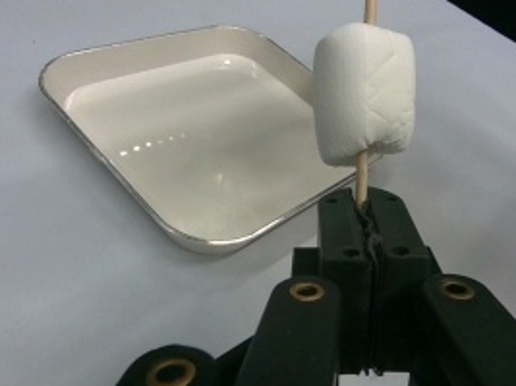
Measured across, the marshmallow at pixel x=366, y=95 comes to 2.6 cm.
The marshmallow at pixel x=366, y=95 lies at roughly 9.9 cm from the camera.
